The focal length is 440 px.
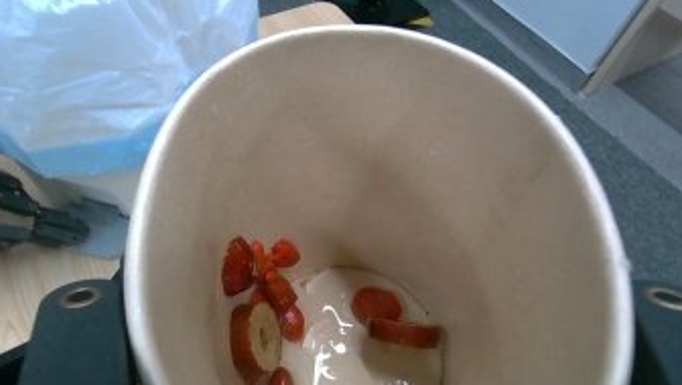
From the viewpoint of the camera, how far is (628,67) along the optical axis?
151.2 centimetres

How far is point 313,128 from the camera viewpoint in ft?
0.388

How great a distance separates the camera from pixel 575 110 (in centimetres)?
145.7

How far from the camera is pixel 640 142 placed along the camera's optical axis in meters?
1.404

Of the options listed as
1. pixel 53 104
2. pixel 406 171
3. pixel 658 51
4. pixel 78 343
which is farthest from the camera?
pixel 658 51

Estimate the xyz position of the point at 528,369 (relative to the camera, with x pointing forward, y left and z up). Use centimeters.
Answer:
(8.4, -3.4, -3.2)

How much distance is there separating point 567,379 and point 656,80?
6.197ft

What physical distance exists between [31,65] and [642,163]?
5.089ft

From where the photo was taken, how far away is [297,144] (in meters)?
0.121

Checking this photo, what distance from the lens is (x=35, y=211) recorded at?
0.323 m

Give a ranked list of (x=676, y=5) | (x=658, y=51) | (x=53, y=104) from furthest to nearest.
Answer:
(x=658, y=51) → (x=676, y=5) → (x=53, y=104)

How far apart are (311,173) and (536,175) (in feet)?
0.223

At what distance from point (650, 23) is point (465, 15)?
59.4cm

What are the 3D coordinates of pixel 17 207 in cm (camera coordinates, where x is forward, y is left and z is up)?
(31.1, 24.3, -1.2)

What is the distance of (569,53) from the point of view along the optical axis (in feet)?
4.863

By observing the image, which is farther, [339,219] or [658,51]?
[658,51]

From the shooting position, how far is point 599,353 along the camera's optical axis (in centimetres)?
6.6

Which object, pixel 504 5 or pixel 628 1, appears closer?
pixel 628 1

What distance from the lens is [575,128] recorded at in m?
1.410

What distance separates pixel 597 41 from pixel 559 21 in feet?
0.459

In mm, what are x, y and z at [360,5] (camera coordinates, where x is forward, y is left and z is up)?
(1657, -70, 710)

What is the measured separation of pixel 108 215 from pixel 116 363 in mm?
368
